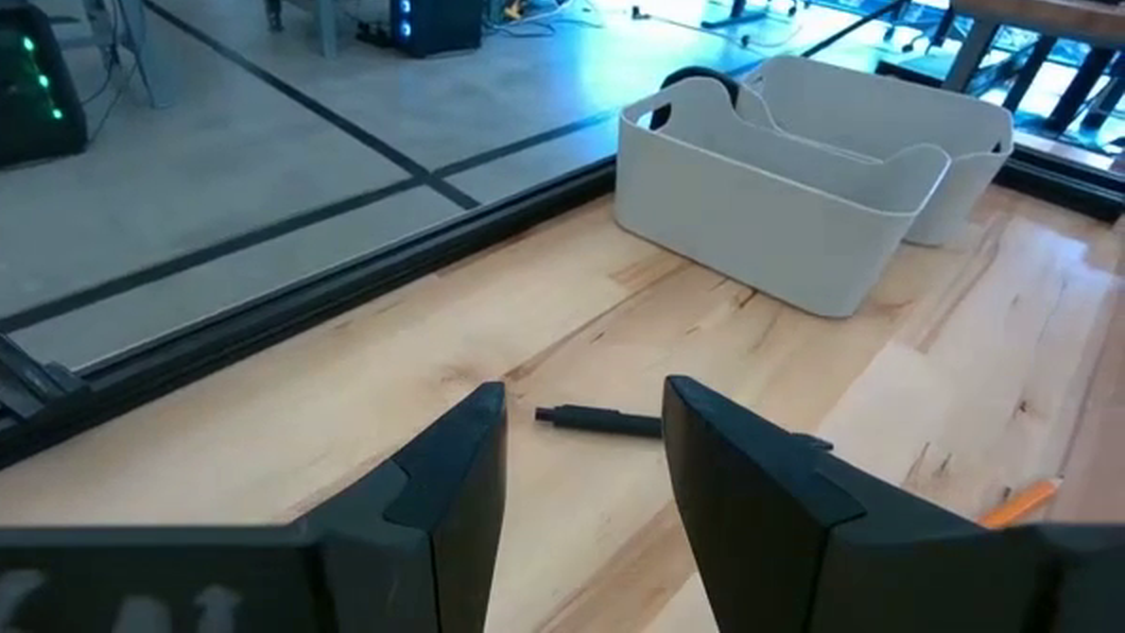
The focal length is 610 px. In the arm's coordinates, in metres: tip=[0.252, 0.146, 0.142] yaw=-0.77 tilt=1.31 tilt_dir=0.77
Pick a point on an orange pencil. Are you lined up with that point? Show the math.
Orange pencil: pixel (1038, 492)
Spot straight below the gripper: below the picture
Gap right in the picture ~ 0.251 m
Gap up in the picture ~ 0.104 m
Picture right, in the arm's axes = (cos(yaw), sin(yaw)) = (cos(-0.77), sin(-0.77)) = (0.718, -0.696)
Picture up, in the arm's axes = (-sin(yaw), cos(yaw)) = (0.696, 0.718)
Move = gap right * picture right + gap up * picture up = 0.251 * (0.718, -0.696) + 0.104 * (0.696, 0.718) = (0.253, -0.100) m
New position = tip + move = (0.252, 0.146) + (0.253, -0.100) = (0.505, 0.046) m
Distance to move = sqrt(0.253**2 + (-0.100)**2) = 0.272 m
Lined up (within 0.02 m)? 0.272 >= 0.02, so no
